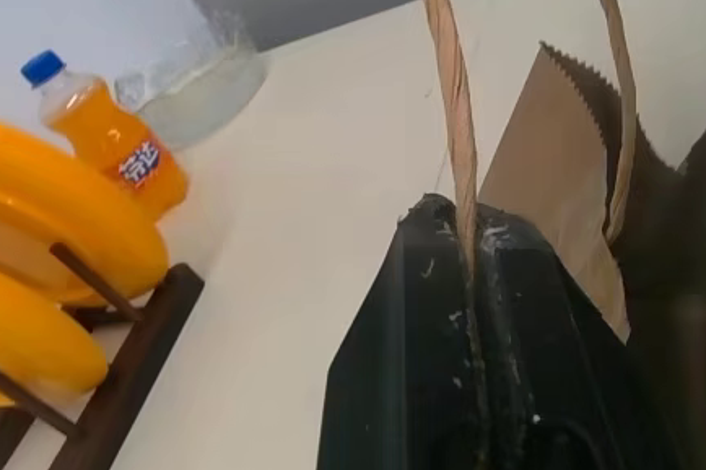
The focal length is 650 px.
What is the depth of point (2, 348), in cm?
30.5
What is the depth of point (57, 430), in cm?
34.1
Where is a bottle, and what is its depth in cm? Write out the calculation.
Position in the image: (109, 139)
Opposite edges: (30, 60), (179, 203)
Size in the image = √((179 − 30)² + (203 − 60)²) = 207 px
Actual size ≈ 15.2 cm
Depth = focal length × actual size / size in the image = 650 × 15.2 / 207 = 47.7 cm
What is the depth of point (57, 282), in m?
0.397
